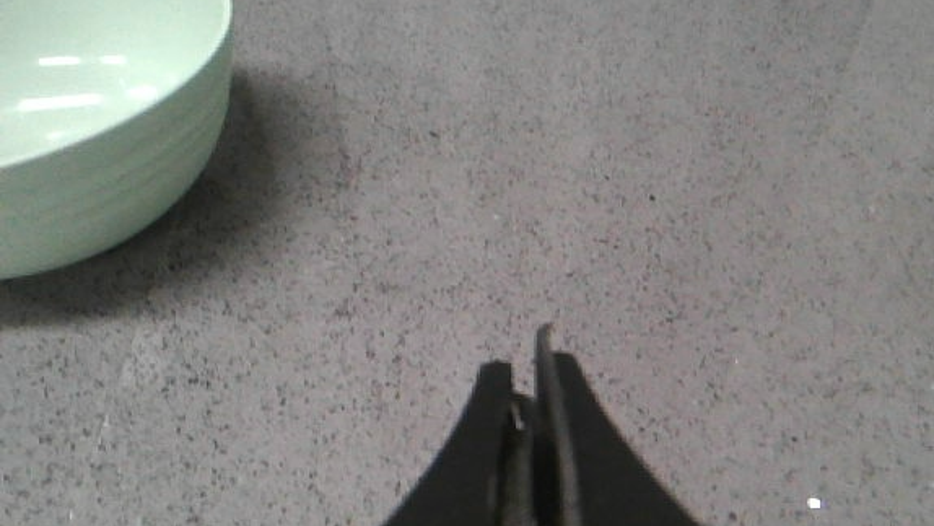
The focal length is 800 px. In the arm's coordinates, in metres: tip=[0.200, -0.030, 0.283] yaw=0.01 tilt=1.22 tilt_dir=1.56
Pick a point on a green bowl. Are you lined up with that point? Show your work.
Green bowl: at (98, 106)
Spot straight below the gripper: below the image
Gap right in the image ≈ -0.215 m
Gap up in the image ≈ 0.284 m
Image right, in the arm's axes = (cos(yaw), sin(yaw)) = (cos(0.01), sin(0.01)) = (1.000, 0.010)
Image up, in the arm's axes = (-sin(yaw), cos(yaw)) = (-0.010, 1.000)
Move = gap right * image right + gap up * image up = -0.215 * (1.000, 0.010) + 0.284 * (-0.010, 1.000) = (-0.218, 0.282) m
Goal = tip + move = (0.200, -0.030) + (-0.218, 0.282) = (-0.018, 0.252) m
Length of the move = sqrt((-0.218)^2 + 0.282^2) = 0.356 m
Lined up (within 0.02 m)? 0.356 >= 0.02, so no
